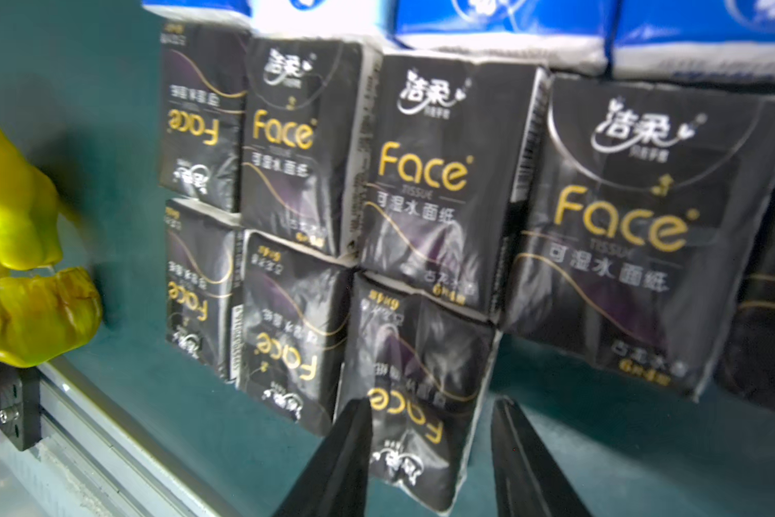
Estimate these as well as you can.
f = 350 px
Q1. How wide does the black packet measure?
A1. 45 mm.

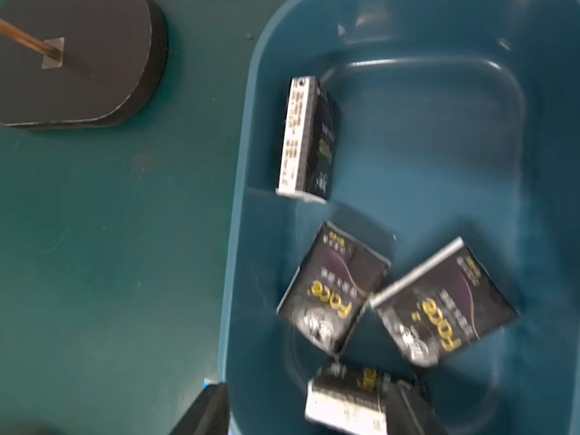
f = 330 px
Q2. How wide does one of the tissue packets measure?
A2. 61 mm.

